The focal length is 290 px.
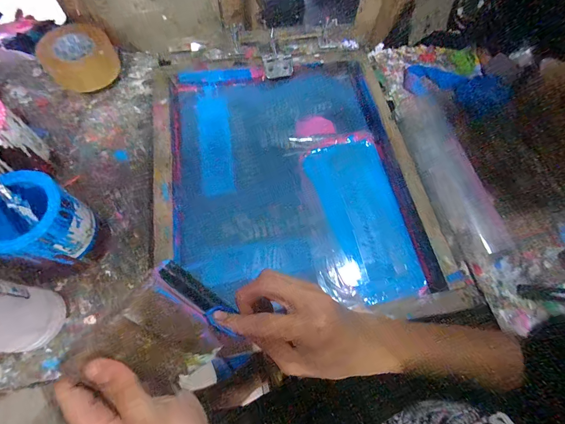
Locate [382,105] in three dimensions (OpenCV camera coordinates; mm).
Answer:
(201, -215, 582)

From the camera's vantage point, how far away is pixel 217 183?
53.8cm

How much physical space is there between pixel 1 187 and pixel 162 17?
1.677 feet

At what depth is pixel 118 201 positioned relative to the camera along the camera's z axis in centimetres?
52.5

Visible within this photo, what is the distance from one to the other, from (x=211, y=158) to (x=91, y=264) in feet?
0.874

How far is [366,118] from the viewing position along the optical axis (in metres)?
0.594

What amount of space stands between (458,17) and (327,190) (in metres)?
0.601

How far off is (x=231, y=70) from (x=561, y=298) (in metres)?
0.727

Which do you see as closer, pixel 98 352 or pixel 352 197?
pixel 98 352

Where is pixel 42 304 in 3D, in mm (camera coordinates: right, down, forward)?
(-334, 129, 414)

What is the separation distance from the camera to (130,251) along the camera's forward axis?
0.486m

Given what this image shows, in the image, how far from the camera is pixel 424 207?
0.495m

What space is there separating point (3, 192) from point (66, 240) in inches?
3.93

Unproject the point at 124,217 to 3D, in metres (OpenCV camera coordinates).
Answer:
(-0.276, 0.010, 0.512)

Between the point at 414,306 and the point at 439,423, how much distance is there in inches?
6.51

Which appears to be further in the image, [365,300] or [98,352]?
[365,300]

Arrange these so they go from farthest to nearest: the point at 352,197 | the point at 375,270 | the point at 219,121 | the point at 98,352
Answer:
the point at 219,121, the point at 352,197, the point at 375,270, the point at 98,352

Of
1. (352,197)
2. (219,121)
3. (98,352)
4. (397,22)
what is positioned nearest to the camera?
(98,352)

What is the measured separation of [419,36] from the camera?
0.805 m

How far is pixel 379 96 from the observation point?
0.585 metres

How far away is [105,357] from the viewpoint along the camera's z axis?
0.212m

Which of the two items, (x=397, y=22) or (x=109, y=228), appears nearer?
(x=109, y=228)

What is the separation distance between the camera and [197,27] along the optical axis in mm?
701
